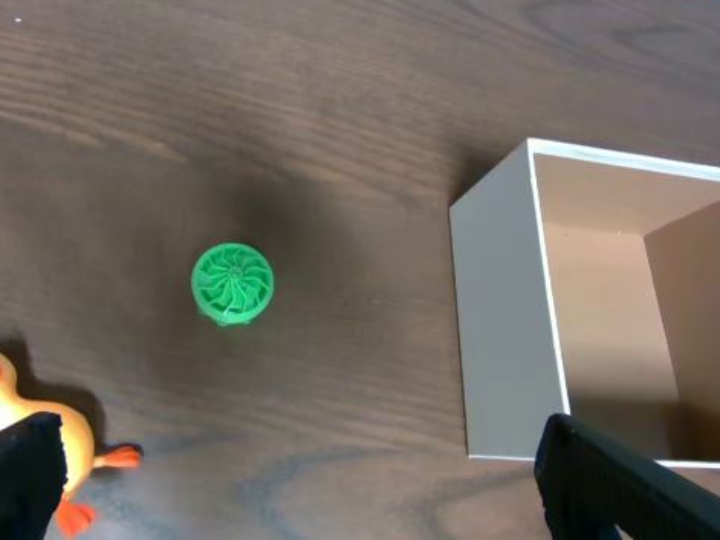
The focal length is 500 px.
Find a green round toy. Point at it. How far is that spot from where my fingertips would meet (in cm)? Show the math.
Where the fingertips would meet: at (289, 440), depth ≈ 9.5 cm
Green round toy: at (231, 273), depth ≈ 30.9 cm
Forward = object depth - fingertip depth = 30.9 - 9.5 = 21.4 cm
Right of the fingertips ≈ -3.8 cm
Down from the fingertips ≈ -2.9 cm
Straight-line distance = √(forward² + right² + down²) = √(21.4² + (-3.8)² + (-2.9)²) = 21.9 cm
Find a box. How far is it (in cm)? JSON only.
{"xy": [618, 243], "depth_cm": 41.6}
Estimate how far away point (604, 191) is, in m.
0.351
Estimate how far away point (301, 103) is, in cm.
40.1
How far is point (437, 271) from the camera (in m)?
0.375
